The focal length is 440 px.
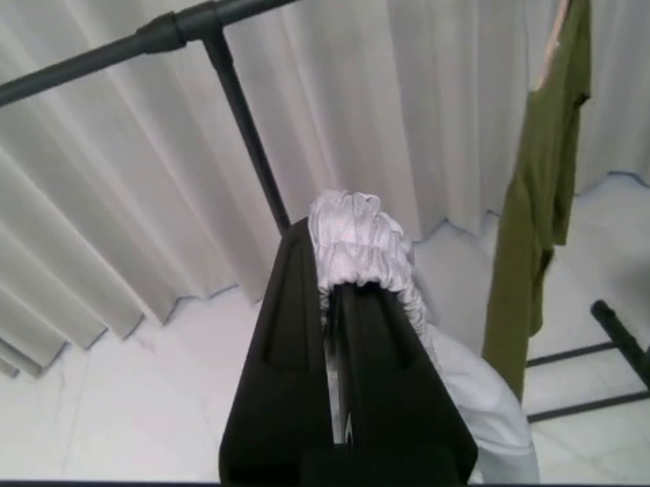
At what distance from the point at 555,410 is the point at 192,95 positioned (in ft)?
4.041

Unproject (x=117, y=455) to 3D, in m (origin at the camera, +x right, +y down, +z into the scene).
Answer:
(-0.643, 0.658, 1.278)

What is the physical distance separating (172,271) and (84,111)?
632 millimetres

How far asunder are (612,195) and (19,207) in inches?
74.61

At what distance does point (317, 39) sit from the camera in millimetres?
1066

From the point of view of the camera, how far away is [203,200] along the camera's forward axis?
1300 millimetres

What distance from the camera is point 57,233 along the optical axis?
1.242 metres

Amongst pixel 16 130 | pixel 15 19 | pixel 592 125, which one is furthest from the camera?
pixel 592 125

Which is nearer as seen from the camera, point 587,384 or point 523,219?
point 523,219

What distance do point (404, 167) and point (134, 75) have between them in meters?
0.794

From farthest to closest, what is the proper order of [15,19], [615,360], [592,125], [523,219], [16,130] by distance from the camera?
1. [592,125]
2. [615,360]
3. [16,130]
4. [15,19]
5. [523,219]

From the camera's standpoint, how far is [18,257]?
4.126ft

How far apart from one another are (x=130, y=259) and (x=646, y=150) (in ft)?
5.726

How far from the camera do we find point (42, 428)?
1393 mm

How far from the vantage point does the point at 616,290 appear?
4.409 feet

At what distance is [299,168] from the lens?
4.391 feet

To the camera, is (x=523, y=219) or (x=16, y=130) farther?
(x=16, y=130)

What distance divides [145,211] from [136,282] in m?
0.290

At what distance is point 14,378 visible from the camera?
156.4cm

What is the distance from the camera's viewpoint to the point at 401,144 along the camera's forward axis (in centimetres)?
129.3

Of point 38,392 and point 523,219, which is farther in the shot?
point 38,392

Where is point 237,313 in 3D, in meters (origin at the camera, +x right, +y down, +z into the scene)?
(-0.321, 0.256, 1.566)

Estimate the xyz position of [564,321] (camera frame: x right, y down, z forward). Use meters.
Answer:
(0.678, 0.224, 1.312)
